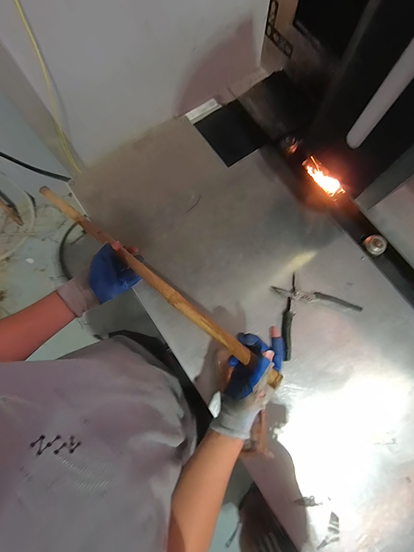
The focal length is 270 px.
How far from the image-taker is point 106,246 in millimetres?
523

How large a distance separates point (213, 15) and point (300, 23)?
937mm

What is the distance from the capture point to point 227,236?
0.671 meters

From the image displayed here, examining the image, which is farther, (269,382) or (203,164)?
(203,164)

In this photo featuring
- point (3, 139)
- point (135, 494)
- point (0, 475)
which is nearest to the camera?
point (0, 475)

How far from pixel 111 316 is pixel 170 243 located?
0.887 metres

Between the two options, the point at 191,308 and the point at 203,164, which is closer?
the point at 191,308

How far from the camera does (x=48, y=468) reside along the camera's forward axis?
217 mm

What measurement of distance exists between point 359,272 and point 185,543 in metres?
0.602

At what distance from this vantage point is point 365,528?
1.671 ft

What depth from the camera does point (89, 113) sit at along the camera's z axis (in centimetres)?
142.9

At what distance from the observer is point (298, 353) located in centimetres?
59.0

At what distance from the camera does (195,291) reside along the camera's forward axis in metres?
0.642

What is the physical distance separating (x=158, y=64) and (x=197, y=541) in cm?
182.4

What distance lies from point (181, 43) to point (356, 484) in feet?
6.091

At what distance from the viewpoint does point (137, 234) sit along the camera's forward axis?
0.670 m

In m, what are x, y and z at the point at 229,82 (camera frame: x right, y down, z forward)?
(0.141, -1.203, 1.656)

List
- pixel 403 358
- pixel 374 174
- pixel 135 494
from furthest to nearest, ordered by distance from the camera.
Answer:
pixel 403 358 → pixel 374 174 → pixel 135 494

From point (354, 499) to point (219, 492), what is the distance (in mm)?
320

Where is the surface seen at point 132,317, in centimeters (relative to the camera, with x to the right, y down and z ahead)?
(-39.3, 21.7, 141.2)

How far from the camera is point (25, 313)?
1.526 feet

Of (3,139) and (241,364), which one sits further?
(3,139)

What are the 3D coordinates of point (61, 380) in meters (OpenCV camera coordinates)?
(-0.163, 0.117, 0.297)
